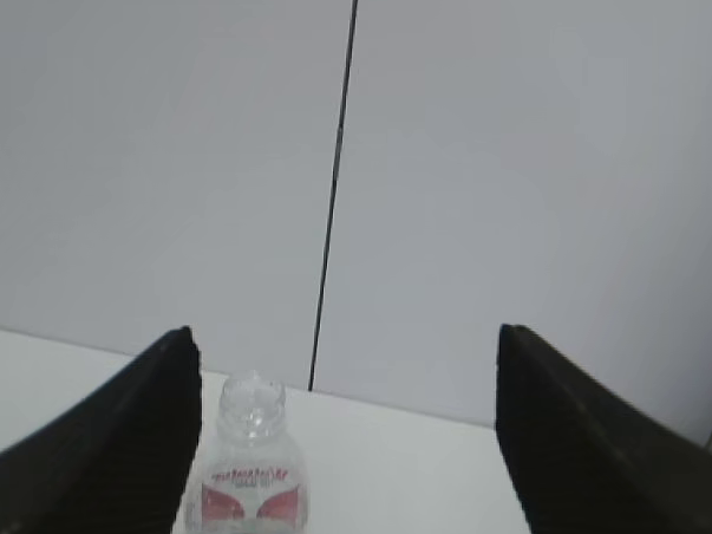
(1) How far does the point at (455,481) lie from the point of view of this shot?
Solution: 20.5 in
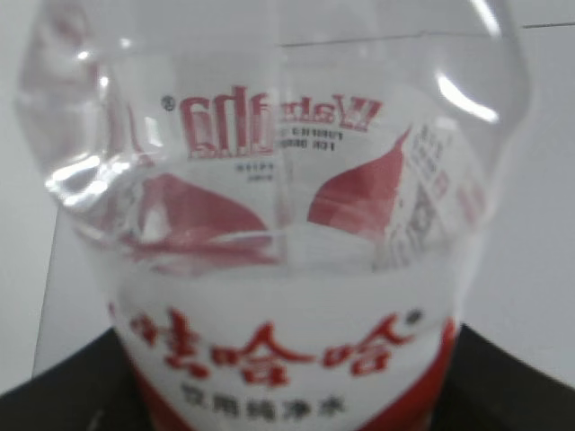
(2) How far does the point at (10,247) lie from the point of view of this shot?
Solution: 13.3 in
